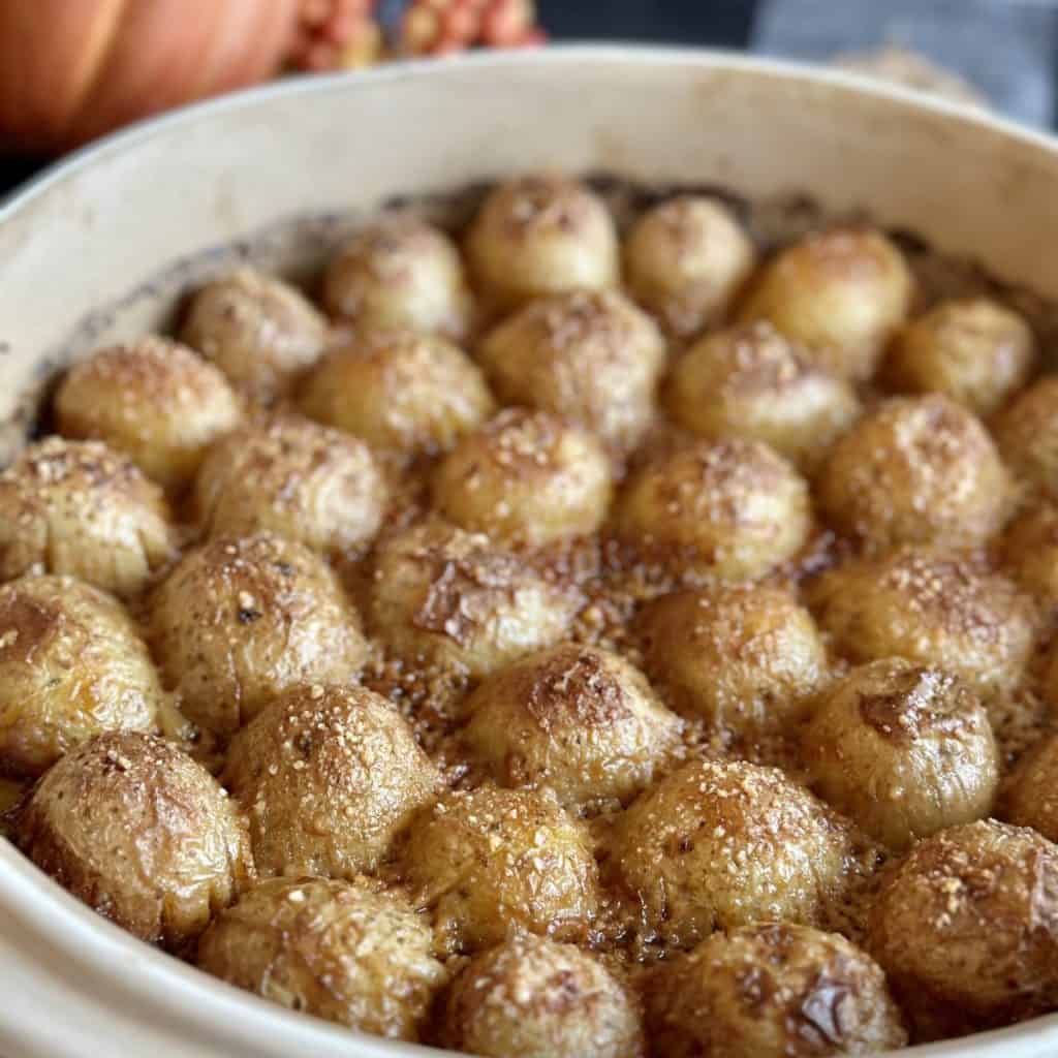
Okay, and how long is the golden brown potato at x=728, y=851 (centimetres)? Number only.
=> 4.2
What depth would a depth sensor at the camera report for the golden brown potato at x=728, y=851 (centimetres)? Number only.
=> 40.5
